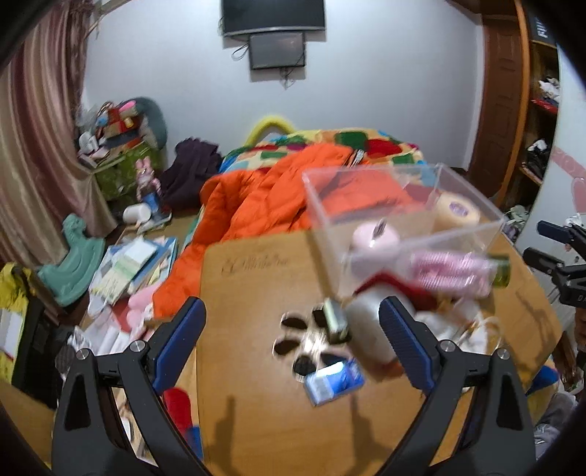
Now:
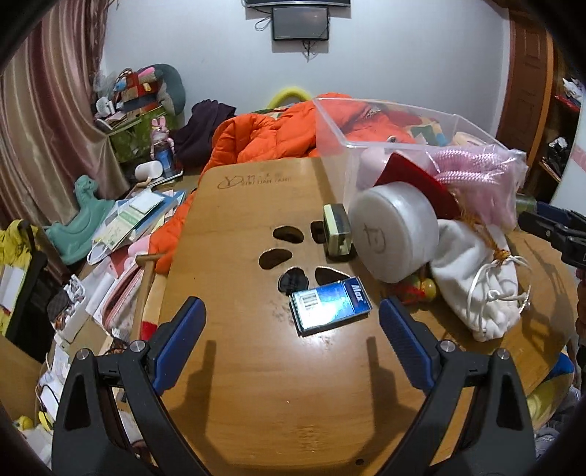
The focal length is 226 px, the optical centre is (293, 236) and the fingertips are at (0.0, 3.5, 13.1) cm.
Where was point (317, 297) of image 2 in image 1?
[325, 378]
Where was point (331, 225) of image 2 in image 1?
[330, 320]
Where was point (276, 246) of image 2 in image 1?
[285, 335]
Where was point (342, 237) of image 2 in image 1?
[340, 329]
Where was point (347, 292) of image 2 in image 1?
[347, 371]
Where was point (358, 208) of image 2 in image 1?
[351, 312]
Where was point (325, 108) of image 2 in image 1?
[315, 187]
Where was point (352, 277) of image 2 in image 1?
[350, 358]
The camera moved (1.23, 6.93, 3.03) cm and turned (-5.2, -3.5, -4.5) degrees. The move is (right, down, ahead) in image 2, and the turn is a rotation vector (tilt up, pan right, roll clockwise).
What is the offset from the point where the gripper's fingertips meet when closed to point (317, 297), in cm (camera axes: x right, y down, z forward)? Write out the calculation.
In image 1: (325, 378)
Lens distortion: too large to triangulate
Depth by eye ~ 14.4 cm
Right of the camera = (x - centre x) * depth / focal length = (317 - 293) * 14.4 / 226 = 1.5 cm
Down from the camera = (y - centre y) * depth / focal length = (297 - 236) * 14.4 / 226 = 3.9 cm
Offset = (right, down, depth) - fingertips = (1.5, 3.9, 14.4) - (0.0, 3.5, 13.1) = (1.5, 0.4, 1.3) cm
Would the fingertips close on that exact spot? maybe
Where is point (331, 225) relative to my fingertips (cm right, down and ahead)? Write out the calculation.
In image 1: (330, 320)
Lens distortion: too large to triangulate
Depth by eye ~ 16.3 cm
Right of the camera = (x - centre x) * depth / focal length = (331 - 293) * 16.3 / 226 = 2.7 cm
Down from the camera = (y - centre y) * depth / focal length = (225 - 236) * 16.3 / 226 = -0.8 cm
Offset = (right, down, depth) - fingertips = (2.7, -0.8, 16.3) - (0.0, 3.5, 13.1) = (2.7, -4.3, 3.2) cm
Would the fingertips close on that exact spot? no
